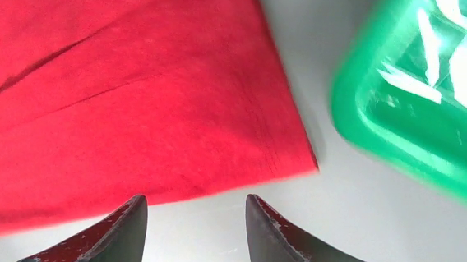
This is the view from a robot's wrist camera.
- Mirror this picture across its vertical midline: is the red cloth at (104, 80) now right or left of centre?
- right
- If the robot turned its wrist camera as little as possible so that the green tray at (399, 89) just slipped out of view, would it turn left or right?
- left
